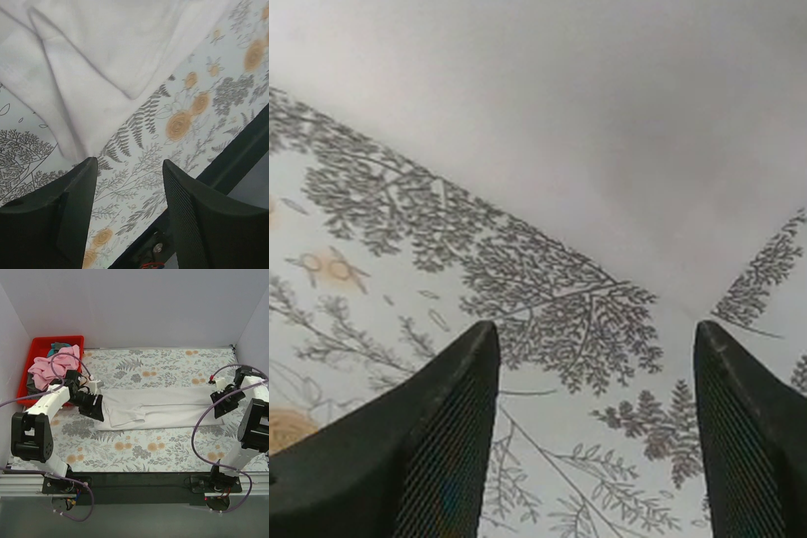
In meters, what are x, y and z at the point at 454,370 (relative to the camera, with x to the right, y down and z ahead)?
(-0.012, 0.015, 0.119)

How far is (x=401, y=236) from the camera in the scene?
22.0 centimetres

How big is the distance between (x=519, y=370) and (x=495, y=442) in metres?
0.037

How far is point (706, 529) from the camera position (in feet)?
0.854

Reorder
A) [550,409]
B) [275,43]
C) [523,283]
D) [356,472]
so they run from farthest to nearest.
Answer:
[550,409] > [523,283] > [275,43] > [356,472]

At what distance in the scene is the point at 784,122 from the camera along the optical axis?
0.169 m

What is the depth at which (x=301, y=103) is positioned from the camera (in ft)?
0.665

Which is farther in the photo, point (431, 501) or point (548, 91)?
point (548, 91)

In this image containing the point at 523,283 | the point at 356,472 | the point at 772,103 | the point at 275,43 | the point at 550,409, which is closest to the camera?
the point at 356,472

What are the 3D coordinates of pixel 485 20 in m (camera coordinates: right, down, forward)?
(-0.012, -0.057, 0.175)

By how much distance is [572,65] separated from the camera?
176 mm

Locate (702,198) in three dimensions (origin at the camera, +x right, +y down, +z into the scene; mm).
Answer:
(40, -17, 187)

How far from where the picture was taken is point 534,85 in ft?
0.594

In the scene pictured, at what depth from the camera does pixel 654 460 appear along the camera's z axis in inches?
9.72

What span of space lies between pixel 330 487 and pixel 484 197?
136mm

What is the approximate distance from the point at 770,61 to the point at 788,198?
1.37 inches

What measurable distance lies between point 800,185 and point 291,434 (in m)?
0.205

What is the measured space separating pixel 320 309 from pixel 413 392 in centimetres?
14.6

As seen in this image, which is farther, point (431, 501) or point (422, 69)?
point (422, 69)

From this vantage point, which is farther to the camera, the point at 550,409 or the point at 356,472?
the point at 550,409

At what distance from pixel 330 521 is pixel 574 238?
14.7 centimetres

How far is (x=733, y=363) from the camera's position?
0.384ft

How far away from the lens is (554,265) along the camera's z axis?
212 mm
